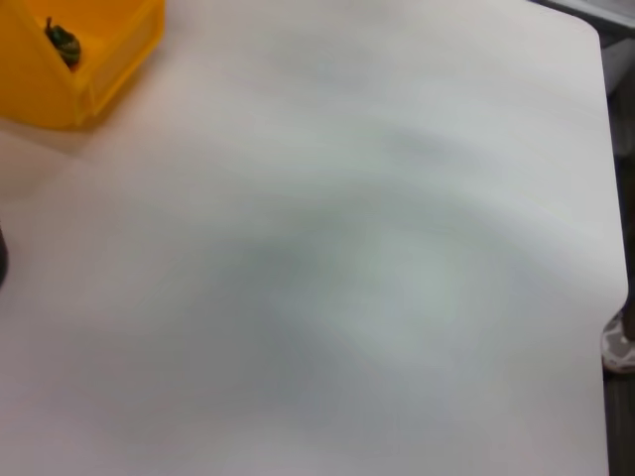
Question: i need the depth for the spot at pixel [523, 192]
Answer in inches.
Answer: Approximately 19.0 in

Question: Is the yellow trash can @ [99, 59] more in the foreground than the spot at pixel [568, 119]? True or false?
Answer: True

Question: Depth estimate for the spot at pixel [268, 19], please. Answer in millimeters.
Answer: Approximately 565 mm

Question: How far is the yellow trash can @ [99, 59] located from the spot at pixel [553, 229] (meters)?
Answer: Approximately 0.343 m

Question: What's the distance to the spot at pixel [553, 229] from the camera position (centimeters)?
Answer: Approximately 46.2 cm

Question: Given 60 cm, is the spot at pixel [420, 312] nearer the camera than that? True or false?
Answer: True

